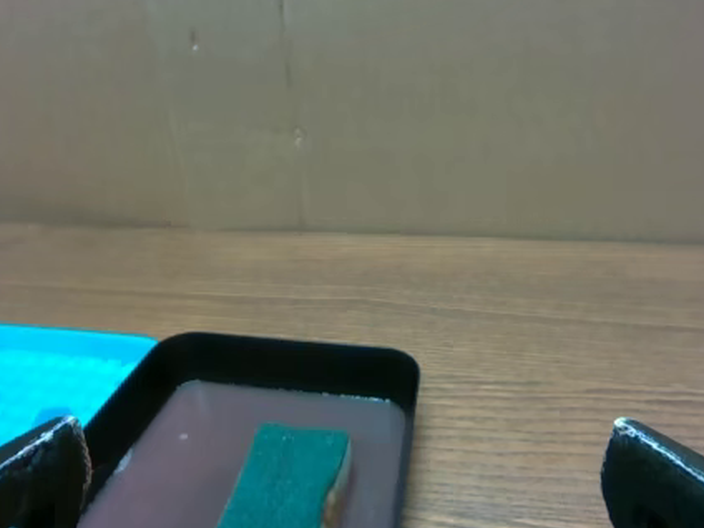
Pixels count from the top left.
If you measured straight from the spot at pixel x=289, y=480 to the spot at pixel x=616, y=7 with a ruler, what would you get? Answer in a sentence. The distance is about 48.6cm.
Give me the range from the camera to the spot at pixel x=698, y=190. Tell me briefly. Approximately 55.5cm.
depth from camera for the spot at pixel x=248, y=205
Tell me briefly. Roughly 65.6cm from the viewpoint.
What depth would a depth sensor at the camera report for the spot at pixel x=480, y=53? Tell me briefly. Looks like 52.5cm.
